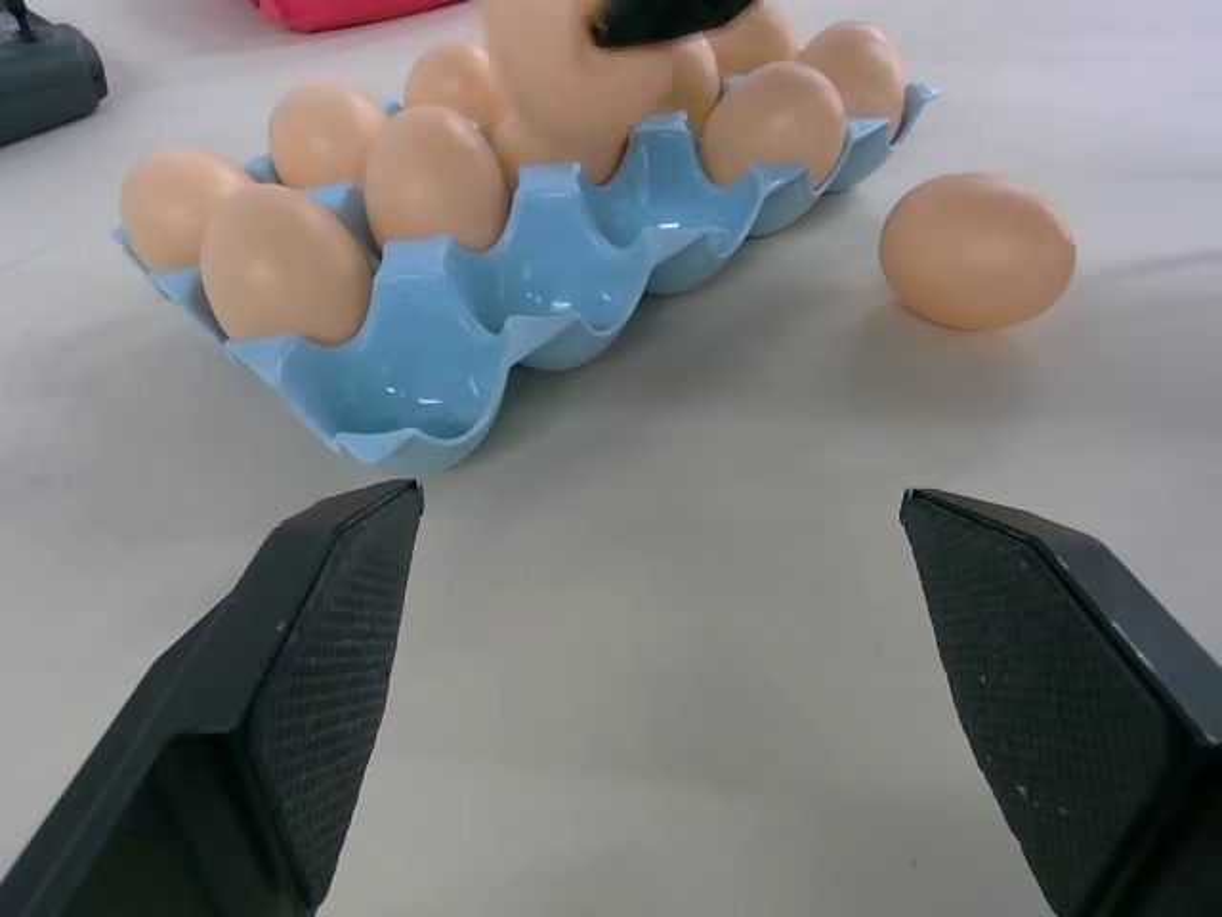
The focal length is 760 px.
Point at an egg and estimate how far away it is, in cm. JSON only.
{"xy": [978, 253], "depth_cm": 17.6}
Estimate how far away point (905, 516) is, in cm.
10.3
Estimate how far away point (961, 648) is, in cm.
8.8
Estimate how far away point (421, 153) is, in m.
0.181
